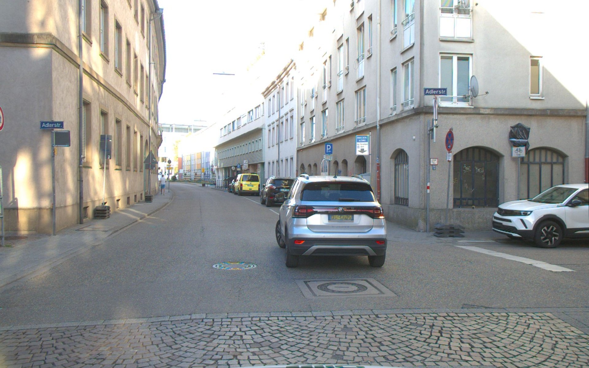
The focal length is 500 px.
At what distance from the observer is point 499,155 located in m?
15.9

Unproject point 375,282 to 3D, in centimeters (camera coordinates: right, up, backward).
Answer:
(114, -145, -740)

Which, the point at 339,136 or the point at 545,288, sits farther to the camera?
the point at 339,136

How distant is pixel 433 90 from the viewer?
13799 mm

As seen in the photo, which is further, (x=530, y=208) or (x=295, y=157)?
(x=295, y=157)

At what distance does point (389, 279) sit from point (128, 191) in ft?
67.6

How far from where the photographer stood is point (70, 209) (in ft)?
50.0

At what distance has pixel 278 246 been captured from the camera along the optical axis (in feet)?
37.1

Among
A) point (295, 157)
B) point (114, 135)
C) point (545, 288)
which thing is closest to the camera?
point (545, 288)

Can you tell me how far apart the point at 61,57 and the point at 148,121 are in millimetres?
20717

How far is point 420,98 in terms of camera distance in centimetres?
1537

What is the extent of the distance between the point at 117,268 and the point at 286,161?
32.8m

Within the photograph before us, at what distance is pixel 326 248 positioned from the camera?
7.91 m

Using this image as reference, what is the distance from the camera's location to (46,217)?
1368cm

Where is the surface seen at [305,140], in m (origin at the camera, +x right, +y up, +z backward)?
(0.44, 2.65, -33.80)

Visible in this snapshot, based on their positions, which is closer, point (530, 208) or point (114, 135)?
point (530, 208)

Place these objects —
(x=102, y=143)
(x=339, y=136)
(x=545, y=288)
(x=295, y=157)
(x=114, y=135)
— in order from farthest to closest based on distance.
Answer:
(x=295, y=157), (x=339, y=136), (x=114, y=135), (x=102, y=143), (x=545, y=288)

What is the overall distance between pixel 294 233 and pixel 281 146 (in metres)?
35.7

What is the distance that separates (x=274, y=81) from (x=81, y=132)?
29.8 meters

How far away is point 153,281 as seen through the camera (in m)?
7.49

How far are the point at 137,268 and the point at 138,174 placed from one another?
22.2 meters

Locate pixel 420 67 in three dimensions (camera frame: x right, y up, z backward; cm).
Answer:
(377, 336, -1539)

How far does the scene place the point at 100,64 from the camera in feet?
63.1
